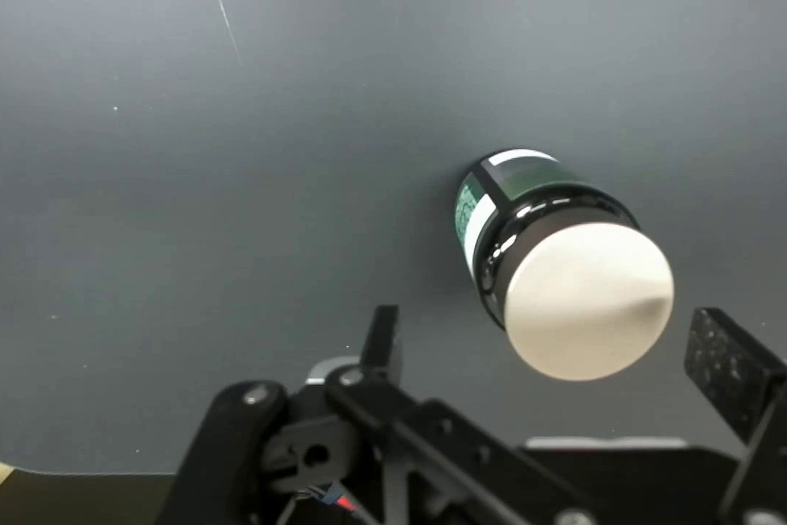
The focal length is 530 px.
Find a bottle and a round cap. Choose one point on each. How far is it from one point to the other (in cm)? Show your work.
Bottle: at (570, 270), depth ≈ 16.1 cm
Round cap: at (592, 289), depth ≈ 16.4 cm
Gap in the image plane ≈ 0.9 cm
Depth gap = 16.4 - 16.1 = 0.3 cm
Distance = √(gap in the image plane² + depth gap²) = √(0.9² + 0.3²) = 0.9 cm
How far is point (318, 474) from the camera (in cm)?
11.3
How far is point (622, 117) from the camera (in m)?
0.262
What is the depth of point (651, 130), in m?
0.266
